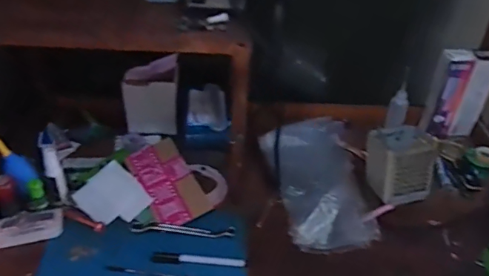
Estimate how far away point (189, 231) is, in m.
0.720
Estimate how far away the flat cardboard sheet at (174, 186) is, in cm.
78.9
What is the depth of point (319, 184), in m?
0.781
